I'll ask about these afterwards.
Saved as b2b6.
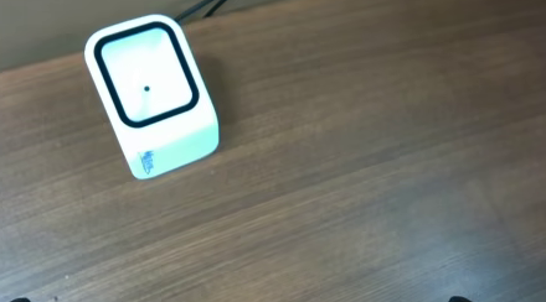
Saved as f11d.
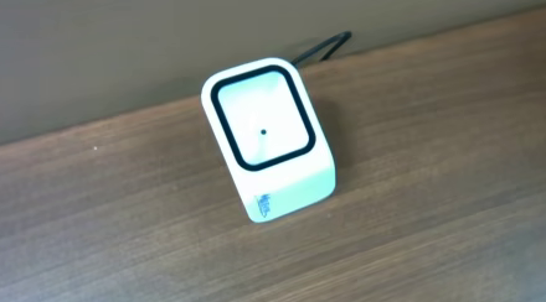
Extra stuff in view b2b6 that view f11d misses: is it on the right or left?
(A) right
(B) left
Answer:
(A) right
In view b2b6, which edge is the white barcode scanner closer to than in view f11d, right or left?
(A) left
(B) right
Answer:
(A) left
